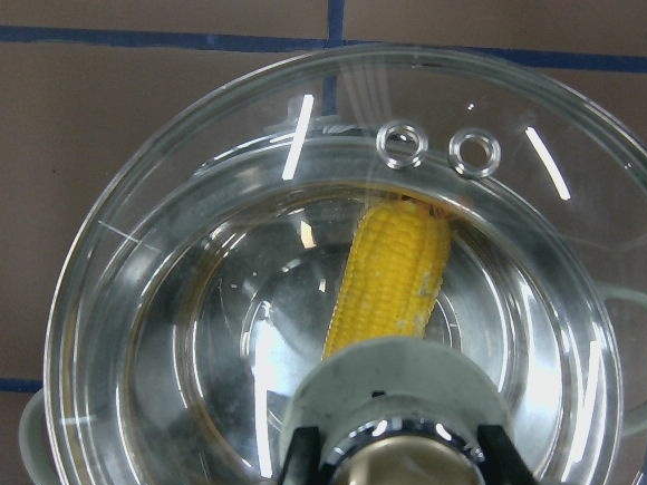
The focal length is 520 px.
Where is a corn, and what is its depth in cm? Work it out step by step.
Position in the image: (390, 280)
Opposite edges: (343, 272), (437, 298)
Size in pixels = √((437 − 343)² + (298 − 272)²) = 98 px
Physical size ≈ 5.1 cm
Distance = focal length × physical size ÷ size in pixels = 520 × 5.1 ÷ 98 = 27.1 cm
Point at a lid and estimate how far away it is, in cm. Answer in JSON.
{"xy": [224, 223], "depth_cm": 21.9}
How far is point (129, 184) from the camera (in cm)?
18.0
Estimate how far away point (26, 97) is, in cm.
33.8
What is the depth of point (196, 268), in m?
0.230
